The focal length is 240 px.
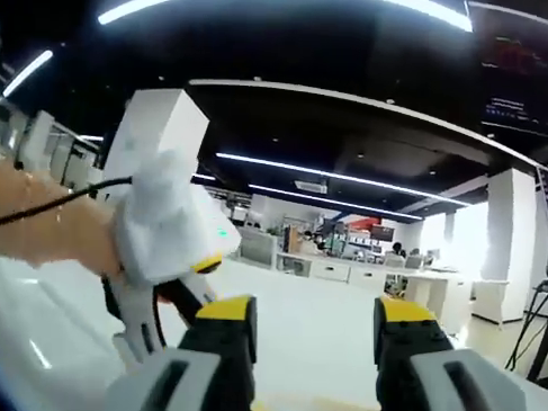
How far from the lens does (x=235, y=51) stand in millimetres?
2384

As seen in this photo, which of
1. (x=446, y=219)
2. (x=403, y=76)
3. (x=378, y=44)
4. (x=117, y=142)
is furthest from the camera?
(x=446, y=219)

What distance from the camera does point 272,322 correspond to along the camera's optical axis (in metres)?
0.430

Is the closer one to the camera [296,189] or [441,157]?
[441,157]

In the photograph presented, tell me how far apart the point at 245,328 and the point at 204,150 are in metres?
5.550

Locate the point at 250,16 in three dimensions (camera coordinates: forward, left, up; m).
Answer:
(1.844, 0.340, 1.896)

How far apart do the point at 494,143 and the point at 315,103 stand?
8.635 ft

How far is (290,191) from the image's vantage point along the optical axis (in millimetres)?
4962

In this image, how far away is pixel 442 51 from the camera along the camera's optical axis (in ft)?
4.988

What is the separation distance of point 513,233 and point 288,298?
382.2cm

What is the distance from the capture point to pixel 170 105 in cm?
293.9

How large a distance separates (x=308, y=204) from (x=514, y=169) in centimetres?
417.7

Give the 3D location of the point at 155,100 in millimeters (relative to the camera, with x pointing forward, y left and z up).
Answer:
(3002, 1842, 1511)

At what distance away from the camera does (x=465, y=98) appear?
6.332ft

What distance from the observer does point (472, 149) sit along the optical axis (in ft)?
8.535

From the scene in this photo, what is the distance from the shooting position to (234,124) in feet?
12.890

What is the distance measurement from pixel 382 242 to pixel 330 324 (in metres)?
4.638

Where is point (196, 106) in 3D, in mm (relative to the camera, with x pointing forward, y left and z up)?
(3470, 1311, 1563)

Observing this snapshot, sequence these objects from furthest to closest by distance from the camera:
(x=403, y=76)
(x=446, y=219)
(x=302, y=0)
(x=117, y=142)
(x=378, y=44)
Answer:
(x=446, y=219)
(x=117, y=142)
(x=403, y=76)
(x=378, y=44)
(x=302, y=0)

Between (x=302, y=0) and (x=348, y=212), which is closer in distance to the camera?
(x=302, y=0)

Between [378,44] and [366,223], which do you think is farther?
[366,223]

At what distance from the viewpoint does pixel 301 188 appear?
4.937 metres

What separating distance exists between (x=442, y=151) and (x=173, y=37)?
4240 mm
